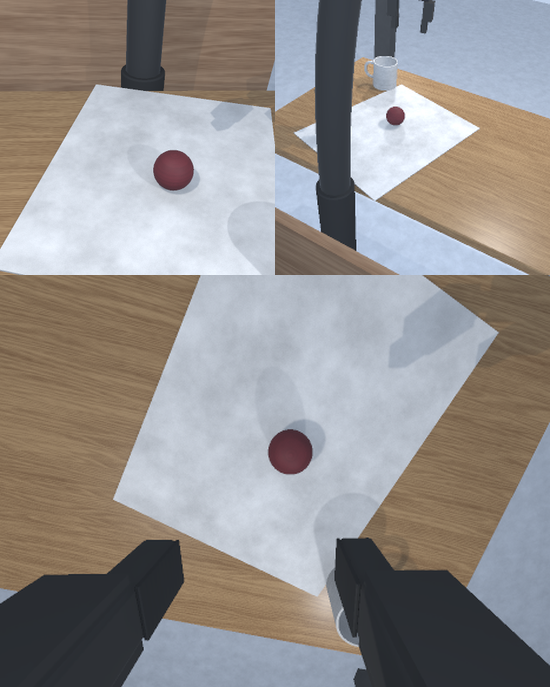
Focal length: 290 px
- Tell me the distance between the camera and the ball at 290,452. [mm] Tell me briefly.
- The depth of the ball at 290,452 is 340 mm.
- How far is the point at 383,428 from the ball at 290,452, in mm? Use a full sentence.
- The straight-line distance between the point at 383,428 and the ball at 290,452 is 140 mm.
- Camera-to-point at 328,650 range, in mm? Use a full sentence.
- In this image, the depth of the point at 328,650 is roughly 1368 mm.
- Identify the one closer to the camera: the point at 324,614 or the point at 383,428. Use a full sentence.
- Between the point at 324,614 and the point at 383,428, the one that comes first in depth is the point at 383,428.
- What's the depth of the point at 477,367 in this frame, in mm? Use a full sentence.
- The distance from the camera to the point at 477,367 is 367 mm.
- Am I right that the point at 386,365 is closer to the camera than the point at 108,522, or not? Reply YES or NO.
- YES
